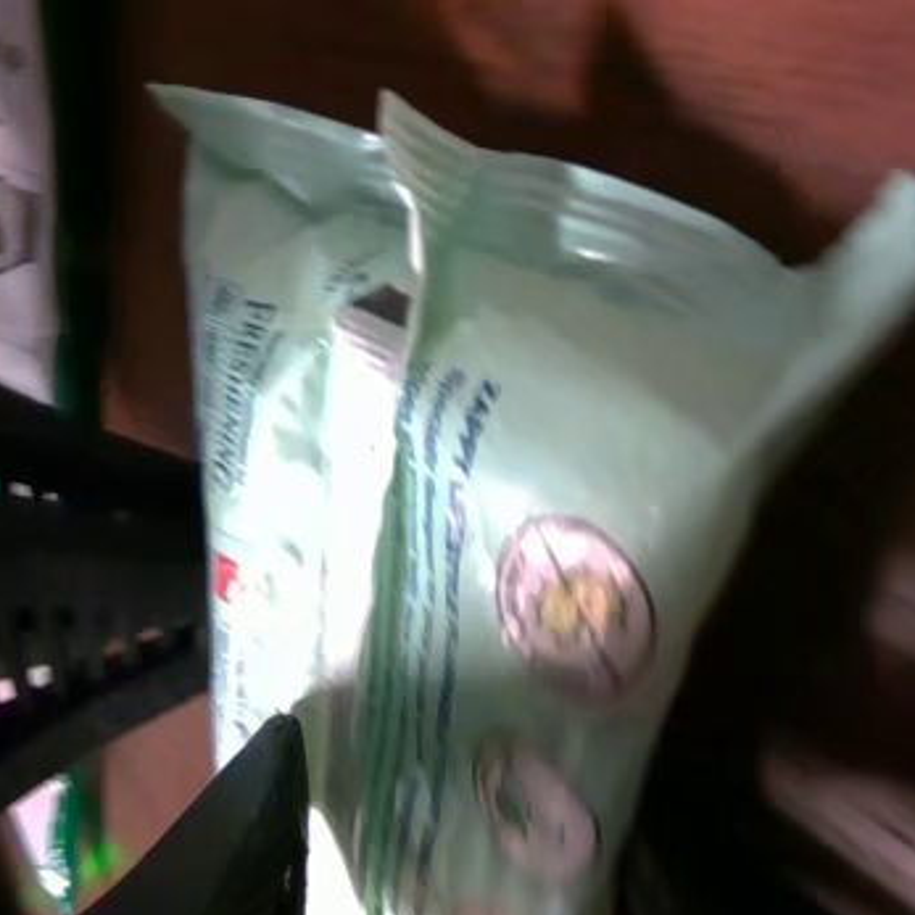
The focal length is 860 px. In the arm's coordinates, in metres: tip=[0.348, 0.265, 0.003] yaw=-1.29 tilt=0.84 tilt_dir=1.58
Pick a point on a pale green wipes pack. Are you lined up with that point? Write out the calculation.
Pale green wipes pack: pixel (523, 370)
Where the gripper would land if it went straight down: (428, 785)
Offset right in the picture ≈ 0.015 m
Offset up in the picture ≈ 0.048 m
Picture right, in the arm's axes = (cos(yaw), sin(yaw)) = (cos(-1.29), sin(-1.29)) = (0.277, -0.961)
Picture up, in the arm's axes = (-sin(yaw), cos(yaw)) = (0.961, 0.277)
Move = offset right × picture right + offset up × picture up = 0.015 × (0.277, -0.961) + 0.048 × (0.961, 0.277) = (0.050, -0.001) m
New position = tip + move = (0.348, 0.265) + (0.050, -0.001) = (0.398, 0.264) m
Distance to move = √(0.050² + (-0.001)²) = 0.050 m
Lined up (within 0.02 m)? 0.050 ≥ 0.02, so no
